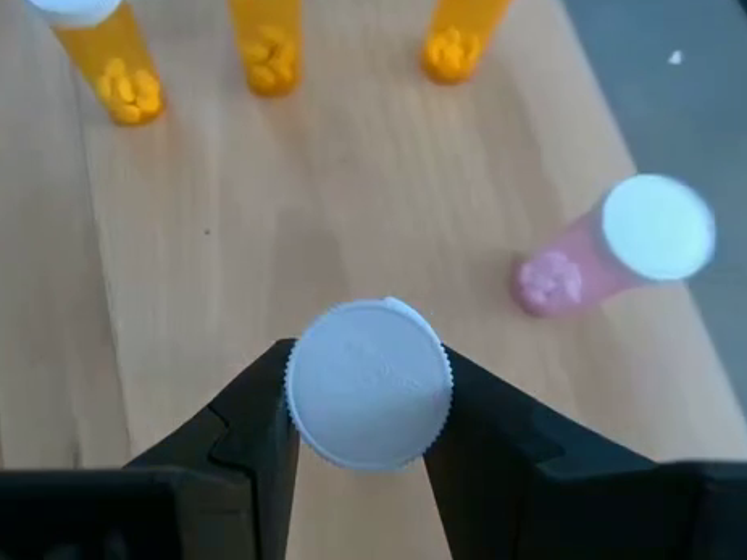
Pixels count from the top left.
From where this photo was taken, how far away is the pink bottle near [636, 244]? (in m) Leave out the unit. 0.119
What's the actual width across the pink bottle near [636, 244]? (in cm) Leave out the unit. 2.2
